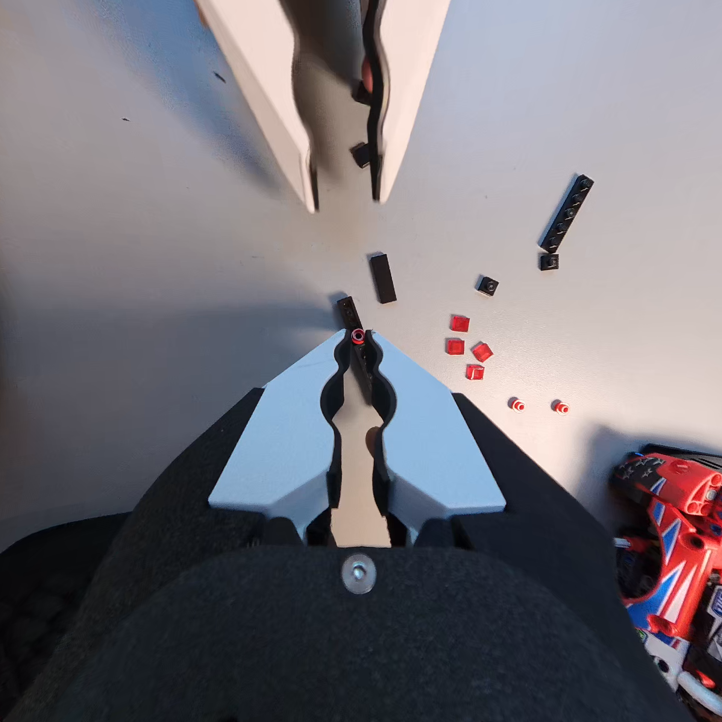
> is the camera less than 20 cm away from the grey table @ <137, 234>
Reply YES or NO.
YES
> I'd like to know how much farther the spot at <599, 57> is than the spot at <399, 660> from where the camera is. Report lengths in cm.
The spot at <599, 57> is farther by 11.1 cm.
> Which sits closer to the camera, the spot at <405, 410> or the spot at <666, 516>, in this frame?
Closer: the spot at <405, 410>
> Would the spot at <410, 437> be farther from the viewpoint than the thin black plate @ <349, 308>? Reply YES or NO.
NO
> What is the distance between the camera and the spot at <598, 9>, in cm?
It's about 14.8 cm away.
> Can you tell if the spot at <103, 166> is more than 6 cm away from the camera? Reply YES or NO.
YES
